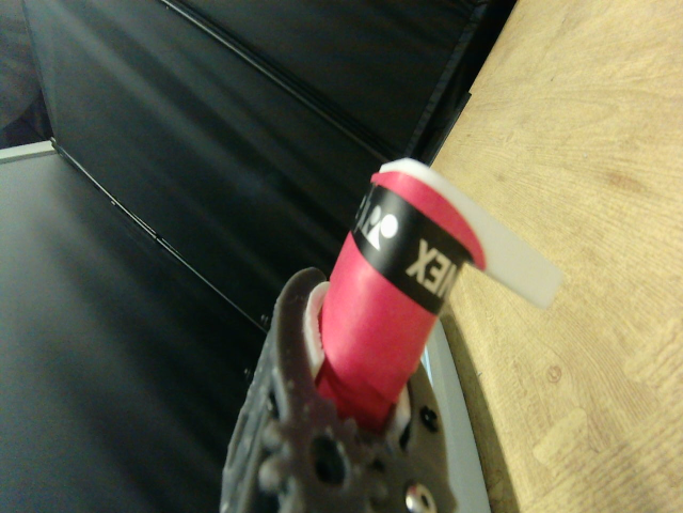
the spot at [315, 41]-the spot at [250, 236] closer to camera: the spot at [315, 41]
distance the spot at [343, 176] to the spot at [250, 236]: 29.1cm
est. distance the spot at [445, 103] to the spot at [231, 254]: 60.7cm
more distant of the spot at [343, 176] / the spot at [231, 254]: the spot at [231, 254]
